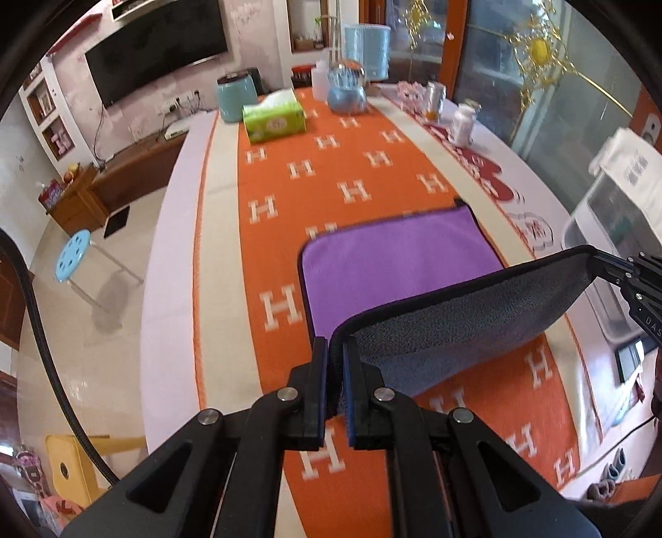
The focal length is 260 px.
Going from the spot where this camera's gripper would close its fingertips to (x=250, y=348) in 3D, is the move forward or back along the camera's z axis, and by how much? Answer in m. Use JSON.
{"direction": "forward", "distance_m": 0.147}

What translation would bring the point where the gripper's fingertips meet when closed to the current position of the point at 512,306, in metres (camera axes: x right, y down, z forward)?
(0.124, -0.017, 0.009)

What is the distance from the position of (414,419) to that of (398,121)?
67.8 cm

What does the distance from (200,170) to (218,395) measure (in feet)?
1.493

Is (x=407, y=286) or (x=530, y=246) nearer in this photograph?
(x=407, y=286)

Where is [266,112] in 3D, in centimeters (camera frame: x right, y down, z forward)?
(-13.8, -36.8, 45.8)

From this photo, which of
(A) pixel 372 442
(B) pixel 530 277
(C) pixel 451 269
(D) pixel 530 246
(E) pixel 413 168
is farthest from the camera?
(E) pixel 413 168

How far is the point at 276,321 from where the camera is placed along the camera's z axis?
0.294 meters

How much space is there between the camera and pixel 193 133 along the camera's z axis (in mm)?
579

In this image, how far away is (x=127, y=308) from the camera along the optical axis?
1156 mm

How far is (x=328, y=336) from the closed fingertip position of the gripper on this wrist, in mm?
151

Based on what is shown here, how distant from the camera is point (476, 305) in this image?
0.435 ft

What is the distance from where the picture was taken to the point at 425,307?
12.6cm

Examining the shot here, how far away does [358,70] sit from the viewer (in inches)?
18.56

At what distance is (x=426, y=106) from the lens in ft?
1.748

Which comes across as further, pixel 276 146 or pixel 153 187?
pixel 153 187

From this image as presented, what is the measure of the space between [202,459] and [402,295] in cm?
28.3

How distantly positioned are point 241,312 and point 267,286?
0.155ft

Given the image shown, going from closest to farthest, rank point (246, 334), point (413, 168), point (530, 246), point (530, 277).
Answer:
point (530, 277)
point (246, 334)
point (530, 246)
point (413, 168)

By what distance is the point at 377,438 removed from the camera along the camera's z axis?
0.062 meters

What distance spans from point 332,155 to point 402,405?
482mm

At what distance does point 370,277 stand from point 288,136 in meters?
0.402

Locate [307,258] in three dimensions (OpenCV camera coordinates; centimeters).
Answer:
(-2.9, -2.9, 33.2)

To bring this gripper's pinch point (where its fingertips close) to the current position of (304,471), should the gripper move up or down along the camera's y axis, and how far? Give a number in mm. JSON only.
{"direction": "down", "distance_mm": 163}

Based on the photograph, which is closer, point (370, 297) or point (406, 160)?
point (370, 297)

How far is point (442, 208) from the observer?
14.53 inches

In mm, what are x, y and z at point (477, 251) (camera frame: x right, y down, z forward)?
(219, -43, 330)
